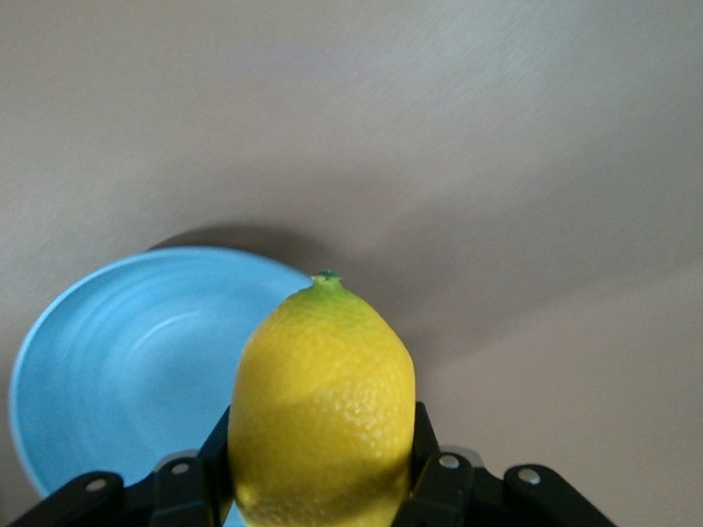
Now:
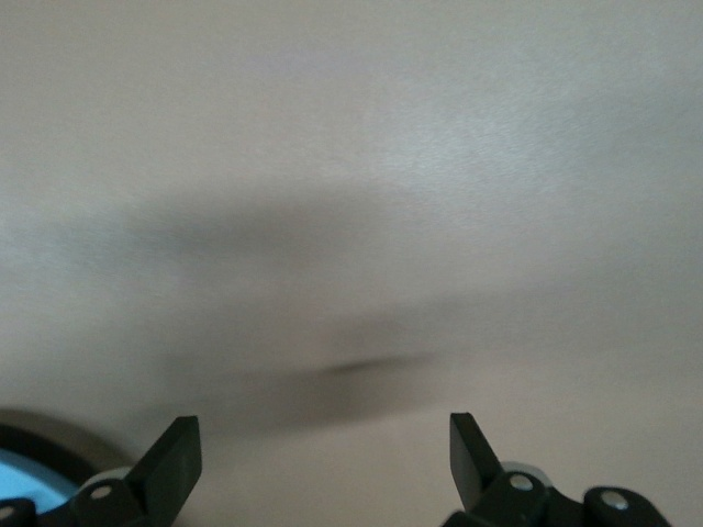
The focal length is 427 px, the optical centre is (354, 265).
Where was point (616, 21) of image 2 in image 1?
out of view
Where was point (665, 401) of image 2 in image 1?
out of view
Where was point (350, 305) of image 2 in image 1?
[560, 34]
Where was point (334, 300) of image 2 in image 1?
[541, 32]
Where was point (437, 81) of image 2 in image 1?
out of view
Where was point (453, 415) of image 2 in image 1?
on the gripper
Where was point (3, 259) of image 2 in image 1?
[177, 73]
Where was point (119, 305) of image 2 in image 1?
[306, 97]
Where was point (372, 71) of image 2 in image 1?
out of view
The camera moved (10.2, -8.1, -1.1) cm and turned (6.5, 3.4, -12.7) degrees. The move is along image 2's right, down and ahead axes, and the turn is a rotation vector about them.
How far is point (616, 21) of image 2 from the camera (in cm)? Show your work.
In image 1: out of view, so can't triangulate
Depth: about 19.4 cm
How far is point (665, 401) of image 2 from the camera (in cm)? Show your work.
In image 1: out of view, so can't triangulate
Depth: about 22.9 cm
